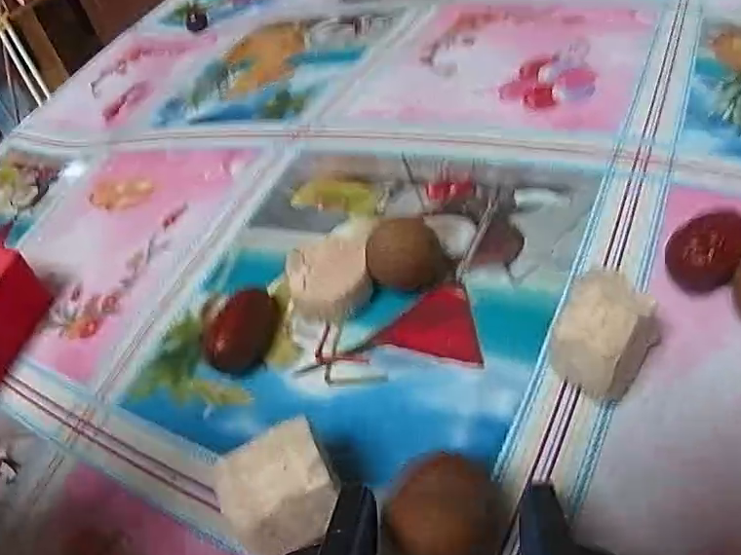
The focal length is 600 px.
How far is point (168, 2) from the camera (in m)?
0.439
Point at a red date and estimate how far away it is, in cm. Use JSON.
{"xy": [241, 331], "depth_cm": 16.5}
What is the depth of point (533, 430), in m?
0.140
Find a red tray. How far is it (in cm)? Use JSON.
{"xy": [12, 312], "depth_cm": 19.8}
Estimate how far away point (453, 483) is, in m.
0.116
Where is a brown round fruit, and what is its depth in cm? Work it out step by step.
Location: (446, 511)
Endpoints: (392, 544), (501, 487)
Apparent size = √((501 − 392)² + (544 − 487)²) = 123 px
Actual size ≈ 2.5 cm
Depth = focal length × actual size ÷ apparent size = 600 × 2.5 ÷ 123 = 12.2 cm
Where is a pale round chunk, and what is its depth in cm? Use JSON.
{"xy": [331, 279], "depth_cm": 16.7}
